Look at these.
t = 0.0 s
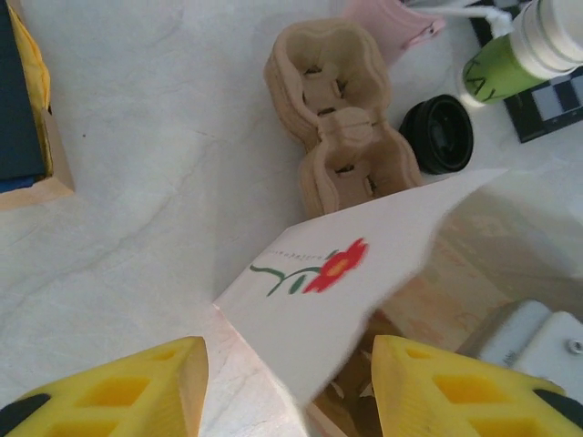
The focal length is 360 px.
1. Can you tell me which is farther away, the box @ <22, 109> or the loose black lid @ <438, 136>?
The loose black lid
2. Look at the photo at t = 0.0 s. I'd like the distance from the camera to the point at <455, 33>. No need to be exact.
495 millimeters
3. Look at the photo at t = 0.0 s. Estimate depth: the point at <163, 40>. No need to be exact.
375 millimeters
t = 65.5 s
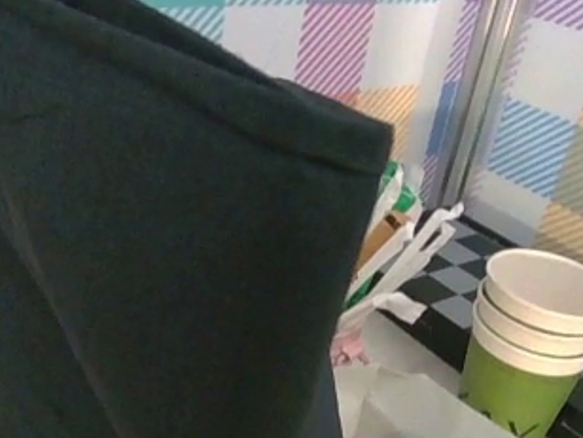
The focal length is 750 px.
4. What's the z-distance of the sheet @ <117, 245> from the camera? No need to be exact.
63 millimeters
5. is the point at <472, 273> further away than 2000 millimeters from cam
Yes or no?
No
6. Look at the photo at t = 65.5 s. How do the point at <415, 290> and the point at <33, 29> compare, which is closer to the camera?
The point at <33, 29>
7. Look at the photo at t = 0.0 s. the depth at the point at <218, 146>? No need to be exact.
375 millimeters
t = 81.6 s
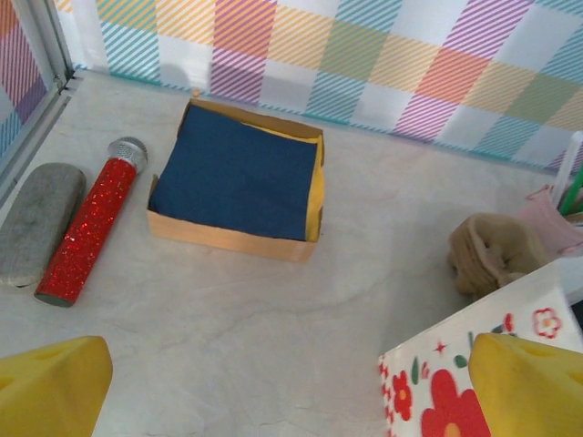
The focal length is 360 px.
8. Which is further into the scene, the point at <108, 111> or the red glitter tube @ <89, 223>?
The point at <108, 111>
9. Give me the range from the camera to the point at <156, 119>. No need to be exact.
565 millimeters
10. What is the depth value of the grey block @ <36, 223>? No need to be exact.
392 millimeters
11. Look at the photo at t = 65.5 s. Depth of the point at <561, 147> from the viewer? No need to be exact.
836 millimeters
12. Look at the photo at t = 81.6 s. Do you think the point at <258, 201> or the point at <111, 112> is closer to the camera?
The point at <258, 201>
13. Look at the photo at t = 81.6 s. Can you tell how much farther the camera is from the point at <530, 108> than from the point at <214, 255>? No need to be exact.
180 millimeters
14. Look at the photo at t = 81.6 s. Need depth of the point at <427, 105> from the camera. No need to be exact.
642 millimeters
